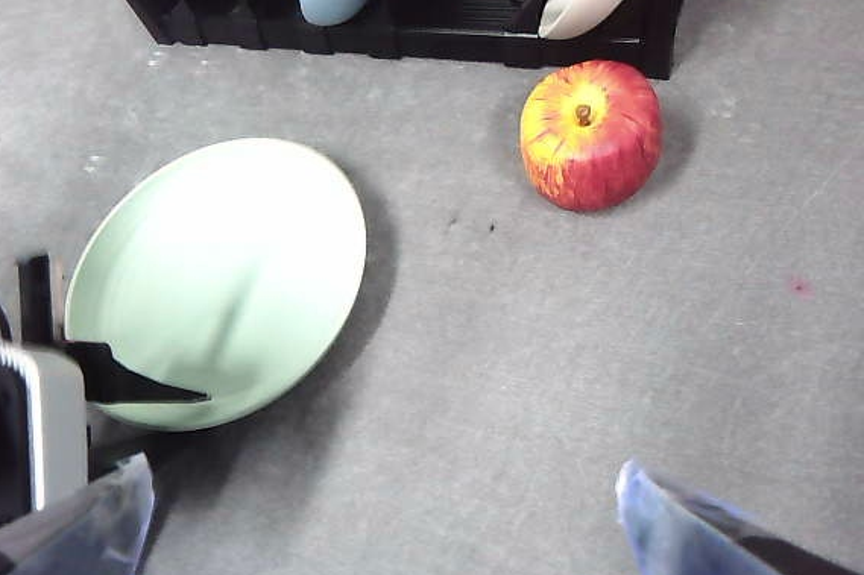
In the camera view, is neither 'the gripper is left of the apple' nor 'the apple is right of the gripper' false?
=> yes
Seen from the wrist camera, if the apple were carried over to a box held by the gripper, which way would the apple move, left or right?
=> left
